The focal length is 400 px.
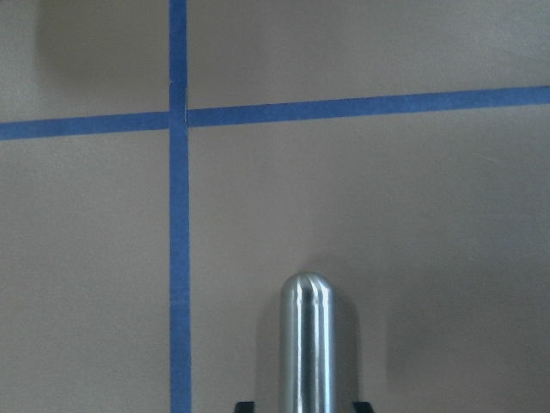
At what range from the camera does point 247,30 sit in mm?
216

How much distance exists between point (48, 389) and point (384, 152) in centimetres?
19.9

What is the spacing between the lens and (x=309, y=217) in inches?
7.75

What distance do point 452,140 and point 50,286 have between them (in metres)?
0.213

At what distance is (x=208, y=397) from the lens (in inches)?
7.28

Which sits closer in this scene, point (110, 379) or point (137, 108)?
point (110, 379)

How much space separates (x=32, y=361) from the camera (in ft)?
0.632

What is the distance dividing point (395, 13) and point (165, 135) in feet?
0.455

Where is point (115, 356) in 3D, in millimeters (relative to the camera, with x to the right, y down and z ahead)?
(-76, 71, 191)

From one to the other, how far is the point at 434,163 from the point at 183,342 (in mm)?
150

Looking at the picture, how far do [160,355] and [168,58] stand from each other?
153 millimetres

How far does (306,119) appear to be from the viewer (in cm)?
20.6

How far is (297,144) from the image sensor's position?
0.669 feet

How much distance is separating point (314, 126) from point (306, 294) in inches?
3.32

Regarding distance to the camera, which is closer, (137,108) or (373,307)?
(373,307)

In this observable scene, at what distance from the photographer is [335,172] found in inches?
7.88

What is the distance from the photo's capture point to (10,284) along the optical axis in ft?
0.655

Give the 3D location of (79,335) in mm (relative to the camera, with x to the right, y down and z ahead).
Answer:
(-95, 61, 193)

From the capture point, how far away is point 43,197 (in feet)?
0.678

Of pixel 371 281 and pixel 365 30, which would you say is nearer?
pixel 371 281

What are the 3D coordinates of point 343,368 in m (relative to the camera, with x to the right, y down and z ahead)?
(0.031, 0.073, 0.184)
